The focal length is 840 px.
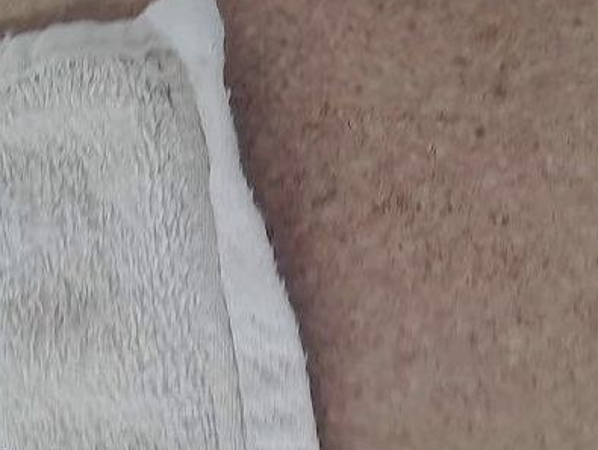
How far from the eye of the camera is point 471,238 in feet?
0.471

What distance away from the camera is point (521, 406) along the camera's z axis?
5.68 inches

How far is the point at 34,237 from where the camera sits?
154mm

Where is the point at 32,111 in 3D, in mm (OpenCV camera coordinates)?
(-52, -23, 152)

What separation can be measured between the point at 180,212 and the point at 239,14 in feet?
0.123

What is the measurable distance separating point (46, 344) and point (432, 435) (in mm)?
75

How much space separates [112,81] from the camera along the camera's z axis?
14.8 centimetres

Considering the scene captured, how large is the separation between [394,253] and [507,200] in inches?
0.87

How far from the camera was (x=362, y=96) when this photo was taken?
0.475ft

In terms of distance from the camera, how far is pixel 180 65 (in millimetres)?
146

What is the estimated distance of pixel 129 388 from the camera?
0.150 meters

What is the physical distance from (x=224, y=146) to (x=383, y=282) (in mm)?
37

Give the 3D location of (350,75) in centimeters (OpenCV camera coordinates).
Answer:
(0.9, -2.7, 14.5)

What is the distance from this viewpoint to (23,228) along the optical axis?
0.154m

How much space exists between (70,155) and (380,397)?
2.89 inches

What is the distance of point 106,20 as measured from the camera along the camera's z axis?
5.96 inches

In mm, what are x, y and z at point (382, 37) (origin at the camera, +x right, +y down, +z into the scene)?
(14, -33, 144)

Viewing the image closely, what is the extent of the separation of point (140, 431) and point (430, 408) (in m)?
0.054
